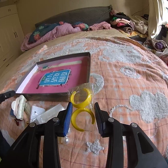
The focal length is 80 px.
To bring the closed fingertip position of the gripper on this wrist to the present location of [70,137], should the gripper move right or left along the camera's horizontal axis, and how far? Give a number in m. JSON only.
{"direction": "left", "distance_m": 0.030}

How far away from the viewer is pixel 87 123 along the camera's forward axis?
161 mm

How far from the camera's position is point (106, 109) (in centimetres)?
17.3

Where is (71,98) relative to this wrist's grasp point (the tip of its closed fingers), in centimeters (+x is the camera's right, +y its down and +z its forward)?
(-2.1, -1.3, 0.6)

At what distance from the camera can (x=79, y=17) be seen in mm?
1413

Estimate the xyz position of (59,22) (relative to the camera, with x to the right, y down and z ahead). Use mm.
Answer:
(-568, -1441, 1370)

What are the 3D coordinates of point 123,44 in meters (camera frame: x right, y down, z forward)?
(0.278, -0.278, 0.462)

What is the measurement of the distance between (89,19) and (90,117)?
2050 millimetres

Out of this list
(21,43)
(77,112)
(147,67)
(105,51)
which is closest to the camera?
(77,112)

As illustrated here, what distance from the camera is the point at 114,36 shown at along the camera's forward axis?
2.181 feet

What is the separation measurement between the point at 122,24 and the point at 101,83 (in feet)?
5.029

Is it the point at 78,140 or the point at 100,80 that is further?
the point at 100,80

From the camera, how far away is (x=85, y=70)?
296 mm

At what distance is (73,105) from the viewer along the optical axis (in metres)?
0.122

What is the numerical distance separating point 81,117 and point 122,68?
8.72 inches

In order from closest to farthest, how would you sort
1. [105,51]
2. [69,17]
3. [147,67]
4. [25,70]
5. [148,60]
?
[147,67]
[148,60]
[105,51]
[25,70]
[69,17]

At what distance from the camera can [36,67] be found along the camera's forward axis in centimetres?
38.3

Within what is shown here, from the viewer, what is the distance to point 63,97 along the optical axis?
19.5cm

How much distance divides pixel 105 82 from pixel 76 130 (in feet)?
0.508

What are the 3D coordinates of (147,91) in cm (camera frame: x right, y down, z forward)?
(18.7, 2.2, 17.6)

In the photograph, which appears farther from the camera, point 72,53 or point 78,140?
point 72,53

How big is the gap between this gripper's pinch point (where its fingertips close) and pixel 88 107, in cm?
0.8

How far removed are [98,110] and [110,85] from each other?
141mm

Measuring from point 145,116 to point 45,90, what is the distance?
0.310 meters

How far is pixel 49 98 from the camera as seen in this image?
0.679ft

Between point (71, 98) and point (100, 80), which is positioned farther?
point (100, 80)

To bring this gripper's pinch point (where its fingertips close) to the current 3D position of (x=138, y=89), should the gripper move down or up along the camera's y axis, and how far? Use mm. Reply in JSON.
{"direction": "up", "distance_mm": 23}
